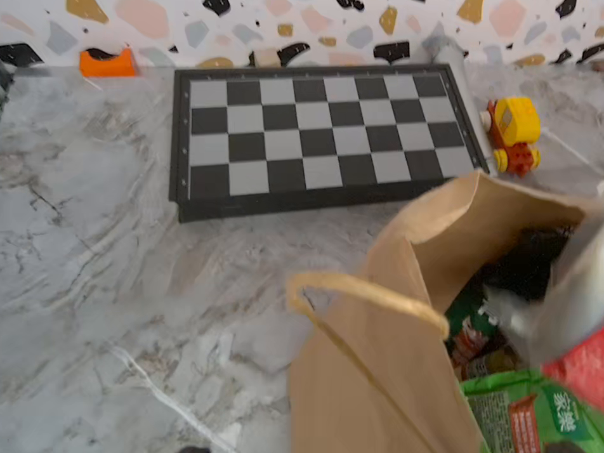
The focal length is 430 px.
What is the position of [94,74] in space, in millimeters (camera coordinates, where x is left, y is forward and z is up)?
(251, 593, 179)

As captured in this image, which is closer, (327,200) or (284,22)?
(327,200)

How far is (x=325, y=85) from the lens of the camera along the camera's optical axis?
0.534m

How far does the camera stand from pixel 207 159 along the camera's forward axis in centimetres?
47.9

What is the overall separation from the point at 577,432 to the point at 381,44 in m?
0.546

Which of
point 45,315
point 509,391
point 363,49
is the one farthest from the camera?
point 363,49

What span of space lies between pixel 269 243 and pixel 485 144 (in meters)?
0.291

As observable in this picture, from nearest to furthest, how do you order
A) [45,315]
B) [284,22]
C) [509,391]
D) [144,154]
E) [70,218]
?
[509,391]
[45,315]
[70,218]
[144,154]
[284,22]

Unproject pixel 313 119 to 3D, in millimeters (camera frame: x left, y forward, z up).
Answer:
(-17, 507, 118)

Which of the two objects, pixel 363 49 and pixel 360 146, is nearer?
pixel 360 146

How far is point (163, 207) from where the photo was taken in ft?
1.639

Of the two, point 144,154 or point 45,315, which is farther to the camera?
point 144,154

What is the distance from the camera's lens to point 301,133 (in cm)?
49.7

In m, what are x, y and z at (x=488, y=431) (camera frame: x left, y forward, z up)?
(-0.115, 0.246, -0.118)

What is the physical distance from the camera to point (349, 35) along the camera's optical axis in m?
0.602

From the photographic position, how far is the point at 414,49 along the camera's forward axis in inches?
24.59

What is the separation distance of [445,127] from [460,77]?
97mm

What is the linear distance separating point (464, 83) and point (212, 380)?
0.454m

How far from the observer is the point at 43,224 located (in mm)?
494

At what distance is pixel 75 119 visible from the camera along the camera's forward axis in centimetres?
55.9

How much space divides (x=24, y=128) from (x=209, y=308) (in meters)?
0.304

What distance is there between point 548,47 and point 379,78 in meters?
0.323

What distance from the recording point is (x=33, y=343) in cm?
43.7
